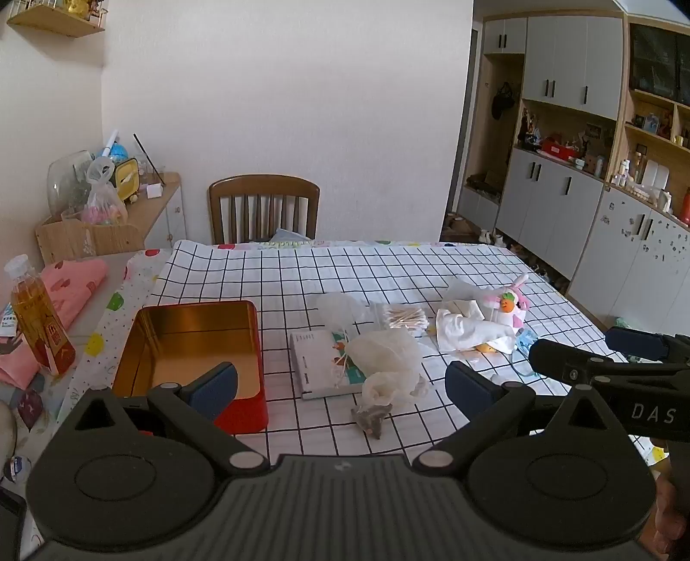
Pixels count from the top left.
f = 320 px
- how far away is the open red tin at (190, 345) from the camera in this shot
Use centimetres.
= 45.4
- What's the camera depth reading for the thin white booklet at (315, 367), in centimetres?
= 41.3
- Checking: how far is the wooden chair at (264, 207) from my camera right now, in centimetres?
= 129.7
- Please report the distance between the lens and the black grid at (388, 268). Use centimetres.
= 70.2
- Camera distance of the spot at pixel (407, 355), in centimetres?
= 39.9
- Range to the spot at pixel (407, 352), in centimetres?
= 40.6
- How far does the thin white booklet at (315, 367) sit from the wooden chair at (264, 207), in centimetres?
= 102.8
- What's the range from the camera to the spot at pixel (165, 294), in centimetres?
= 53.4
